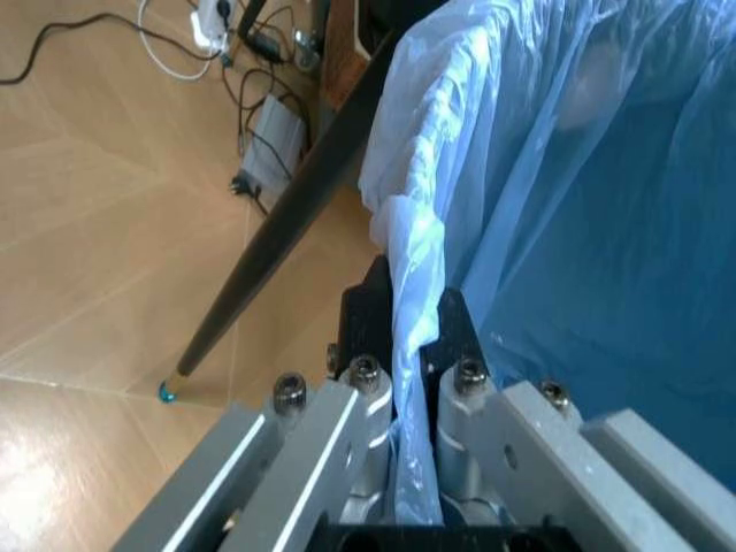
Relative to the camera, the surface at [100, 30] sits at a depth of 90.2 cm.
Relative to the camera, the surface at [714, 109] sits at a depth of 16.1 cm.
Relative to the camera, the surface at [28, 285] sits at a depth of 66.3 cm.
Relative to the camera, the surface at [205, 67] sits at a depth of 105.5 cm.
Relative to the camera, the surface at [677, 353] sits at a depth of 19.7 cm.
Relative to the camera, the surface at [25, 81] sits at a depth of 76.8 cm.
